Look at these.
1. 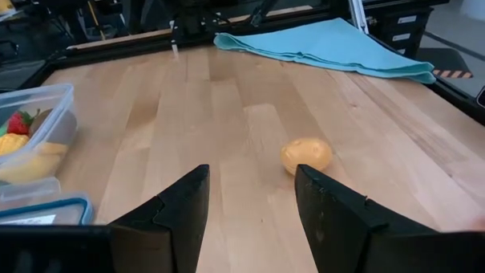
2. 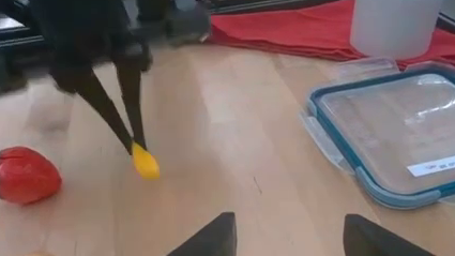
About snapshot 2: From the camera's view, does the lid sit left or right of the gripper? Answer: right
